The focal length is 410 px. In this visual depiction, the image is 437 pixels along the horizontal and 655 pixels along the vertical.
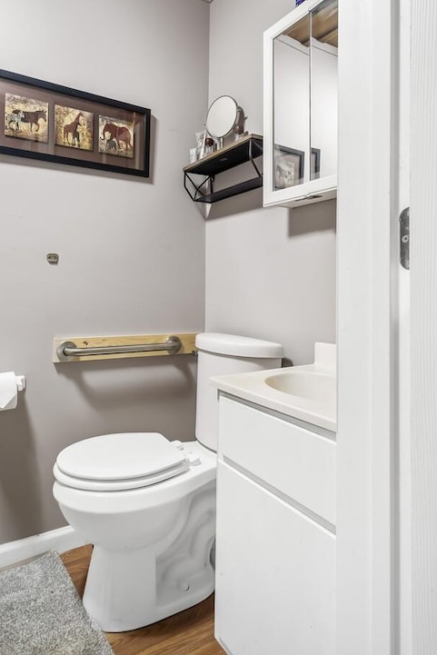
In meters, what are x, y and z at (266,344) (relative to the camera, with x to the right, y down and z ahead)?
(0.17, 0.06, 1.46)

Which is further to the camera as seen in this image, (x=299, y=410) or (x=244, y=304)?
(x=244, y=304)

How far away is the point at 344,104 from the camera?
1.94ft

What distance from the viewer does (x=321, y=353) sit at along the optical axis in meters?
1.37

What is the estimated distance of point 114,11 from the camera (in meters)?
1.63

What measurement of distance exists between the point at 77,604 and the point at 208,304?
1237mm

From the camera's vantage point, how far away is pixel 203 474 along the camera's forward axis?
4.45 feet

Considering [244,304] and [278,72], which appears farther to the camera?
[244,304]

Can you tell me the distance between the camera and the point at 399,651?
569 mm

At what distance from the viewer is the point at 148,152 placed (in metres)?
1.76

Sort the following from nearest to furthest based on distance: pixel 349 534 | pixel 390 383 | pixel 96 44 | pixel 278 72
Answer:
pixel 390 383 < pixel 349 534 < pixel 278 72 < pixel 96 44

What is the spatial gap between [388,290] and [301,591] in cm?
66

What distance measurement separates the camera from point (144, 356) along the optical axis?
1.82m

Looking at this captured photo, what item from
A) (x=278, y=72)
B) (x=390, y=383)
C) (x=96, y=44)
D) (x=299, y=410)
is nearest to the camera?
(x=390, y=383)

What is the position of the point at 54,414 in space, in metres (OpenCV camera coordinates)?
(-0.65, 0.34, 1.64)

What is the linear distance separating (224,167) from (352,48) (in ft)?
4.10

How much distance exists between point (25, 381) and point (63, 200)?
0.72 m

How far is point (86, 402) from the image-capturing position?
1.71m

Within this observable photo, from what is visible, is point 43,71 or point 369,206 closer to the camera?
point 369,206

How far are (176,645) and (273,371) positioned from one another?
840 millimetres

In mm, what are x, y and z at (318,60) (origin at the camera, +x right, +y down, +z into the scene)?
(305, -817, 1210)

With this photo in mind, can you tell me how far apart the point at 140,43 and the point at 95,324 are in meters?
1.25

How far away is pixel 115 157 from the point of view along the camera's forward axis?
1.69m
